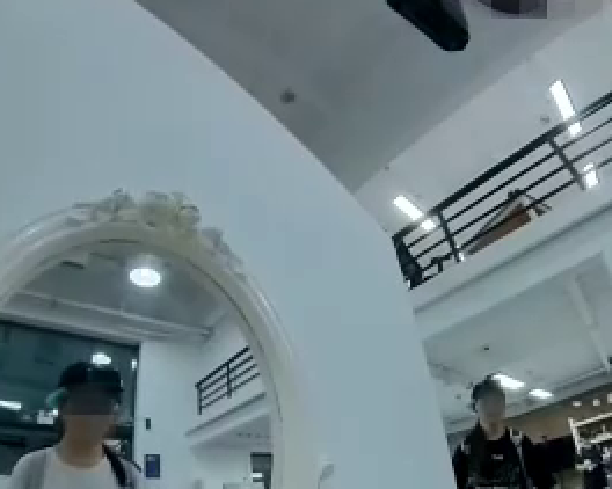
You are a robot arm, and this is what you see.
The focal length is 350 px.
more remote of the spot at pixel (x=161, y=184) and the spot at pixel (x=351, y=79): spot at pixel (x=351, y=79)
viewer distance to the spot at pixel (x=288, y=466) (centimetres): 45.8
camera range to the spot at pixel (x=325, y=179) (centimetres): 123.6
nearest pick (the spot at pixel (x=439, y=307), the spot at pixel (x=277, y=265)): spot at pixel (x=277, y=265)
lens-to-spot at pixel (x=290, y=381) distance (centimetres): 54.6
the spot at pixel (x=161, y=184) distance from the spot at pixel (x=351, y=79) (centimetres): 382.7
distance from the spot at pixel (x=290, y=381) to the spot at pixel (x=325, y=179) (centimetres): 82.9
